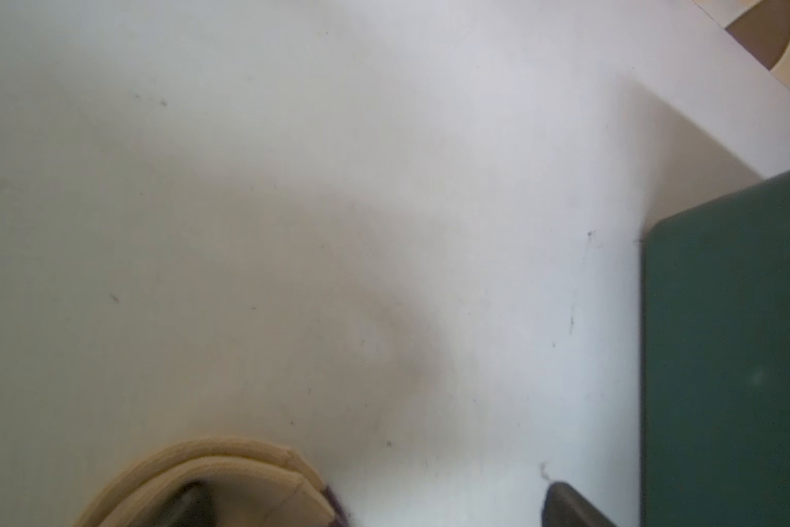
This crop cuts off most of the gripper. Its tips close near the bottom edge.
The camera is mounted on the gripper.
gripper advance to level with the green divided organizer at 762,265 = 8.3 centimeters
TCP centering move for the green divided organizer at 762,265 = right by 17.4 centimeters / up by 3.3 centimeters
